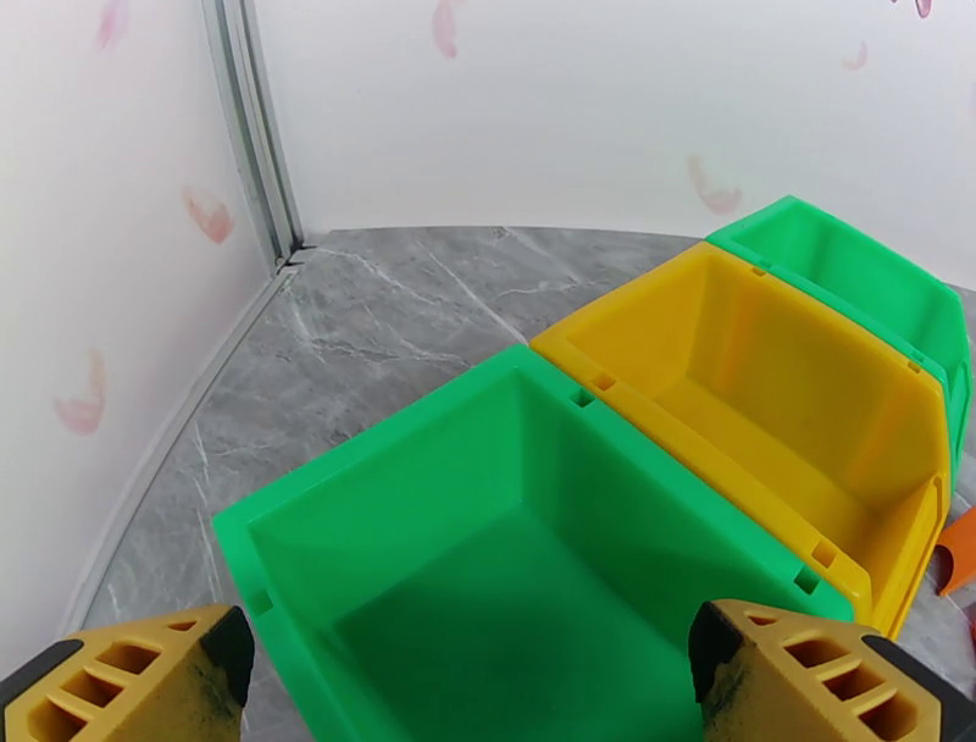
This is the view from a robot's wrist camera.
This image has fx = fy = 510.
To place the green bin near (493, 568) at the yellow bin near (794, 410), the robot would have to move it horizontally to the right in the image.
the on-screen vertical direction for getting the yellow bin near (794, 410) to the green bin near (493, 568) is down
